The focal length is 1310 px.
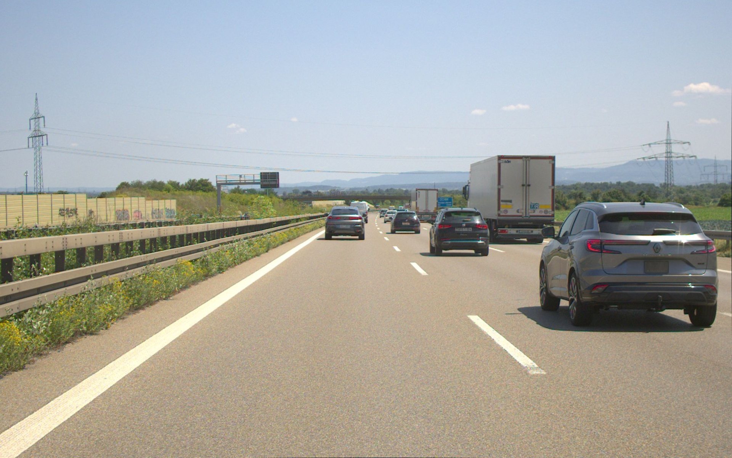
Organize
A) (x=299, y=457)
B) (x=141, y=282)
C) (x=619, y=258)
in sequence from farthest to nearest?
(x=141, y=282)
(x=619, y=258)
(x=299, y=457)

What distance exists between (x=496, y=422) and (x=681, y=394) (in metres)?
2.29

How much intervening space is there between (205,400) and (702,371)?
489 cm

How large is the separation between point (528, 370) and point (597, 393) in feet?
5.21

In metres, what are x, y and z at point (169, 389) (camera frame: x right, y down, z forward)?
(-1.62, 1.37, 10.92)

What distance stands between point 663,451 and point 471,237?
32.7 m

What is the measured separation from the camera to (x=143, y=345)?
14.4 meters

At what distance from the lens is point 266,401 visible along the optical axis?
10266 mm

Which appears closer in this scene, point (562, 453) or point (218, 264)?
point (562, 453)

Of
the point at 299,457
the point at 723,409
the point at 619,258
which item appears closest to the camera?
the point at 299,457

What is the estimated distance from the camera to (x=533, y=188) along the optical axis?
57.6 m

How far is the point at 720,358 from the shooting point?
535 inches

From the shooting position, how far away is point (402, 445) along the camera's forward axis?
849 cm

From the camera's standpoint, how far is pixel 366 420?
959 centimetres

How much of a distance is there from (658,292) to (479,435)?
6.36m

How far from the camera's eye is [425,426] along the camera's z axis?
9258mm

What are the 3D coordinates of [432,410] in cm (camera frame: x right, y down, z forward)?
(52, 140, 987)

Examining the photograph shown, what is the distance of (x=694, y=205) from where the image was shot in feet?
51.7

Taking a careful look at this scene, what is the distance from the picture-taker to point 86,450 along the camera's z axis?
8227 millimetres

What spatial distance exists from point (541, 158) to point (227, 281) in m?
33.2

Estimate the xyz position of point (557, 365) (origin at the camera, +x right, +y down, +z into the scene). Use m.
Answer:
(1.93, 1.39, 12.98)

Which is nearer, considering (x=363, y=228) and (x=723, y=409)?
(x=723, y=409)
